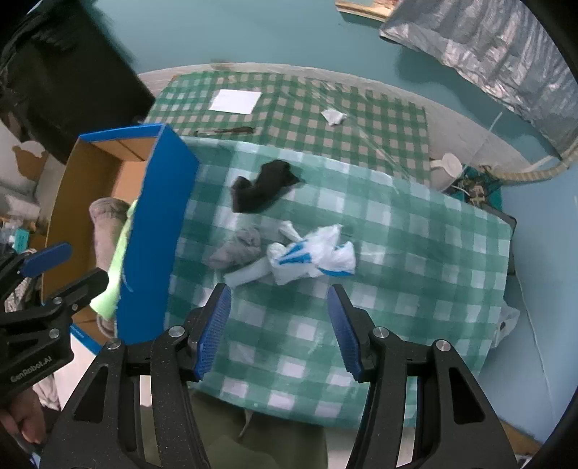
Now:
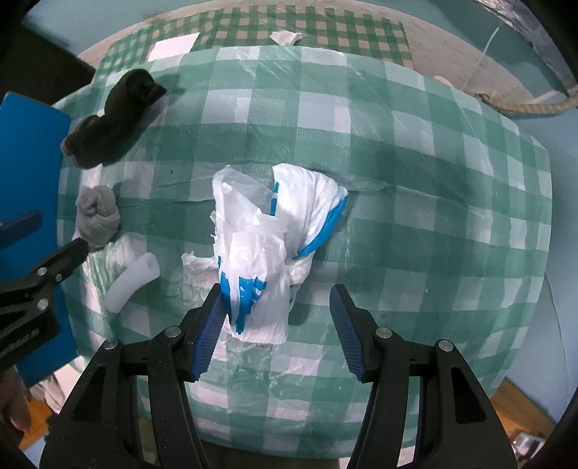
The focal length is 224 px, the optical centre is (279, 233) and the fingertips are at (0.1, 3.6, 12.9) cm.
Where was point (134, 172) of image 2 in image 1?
[269, 224]
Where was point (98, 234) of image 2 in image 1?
[249, 257]
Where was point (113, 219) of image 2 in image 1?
[259, 250]
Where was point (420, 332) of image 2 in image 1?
[416, 334]
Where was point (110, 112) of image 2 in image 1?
[267, 186]
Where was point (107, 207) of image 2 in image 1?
[258, 242]
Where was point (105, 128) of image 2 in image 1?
[261, 195]
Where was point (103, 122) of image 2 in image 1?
[262, 191]
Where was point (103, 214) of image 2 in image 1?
[256, 246]
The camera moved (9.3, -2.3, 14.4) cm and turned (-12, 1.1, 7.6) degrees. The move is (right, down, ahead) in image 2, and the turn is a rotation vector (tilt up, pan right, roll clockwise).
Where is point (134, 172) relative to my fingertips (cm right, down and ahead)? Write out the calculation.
In image 1: (269, 224)
Lens distortion: too large to triangulate
Depth by eye ~ 14.7 cm
Right of the camera ~ -11.6 cm
Down from the camera ~ -4.9 cm
Offset = (right, down, depth) - fingertips = (-11.6, -4.9, 14.7) - (0.1, 3.6, 12.9) = (-11.7, -8.5, 1.8) cm
Between the fingers? no
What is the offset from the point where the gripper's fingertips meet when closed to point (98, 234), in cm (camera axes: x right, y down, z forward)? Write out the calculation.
In image 1: (249, 257)
Lens distortion: too large to triangulate
Depth by eye ~ 12.6 cm
Right of the camera ~ -13.6 cm
Down from the camera ~ 0.1 cm
Offset = (right, down, depth) - fingertips = (-13.6, 0.1, 12.6) - (0.1, 3.6, 12.9) = (-13.7, -3.5, -0.3) cm
Between the fingers? no
